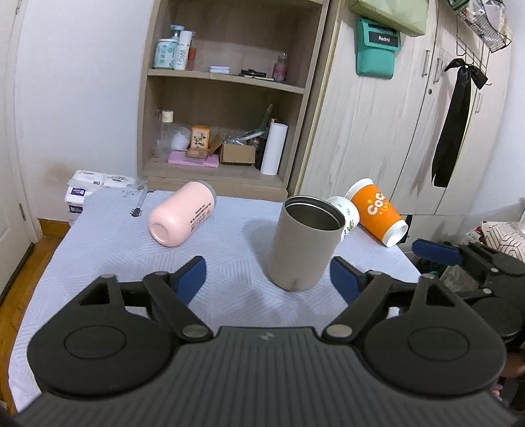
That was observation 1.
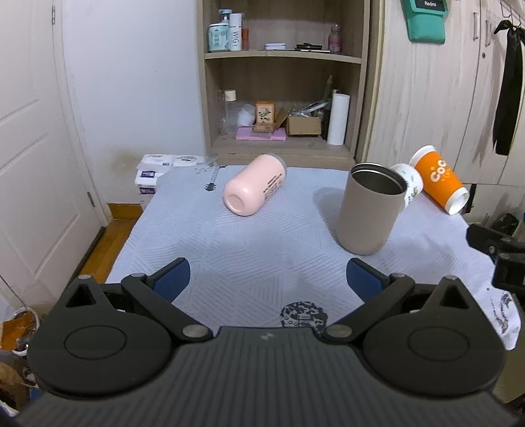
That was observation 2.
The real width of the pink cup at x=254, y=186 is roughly 5.7 centimeters.
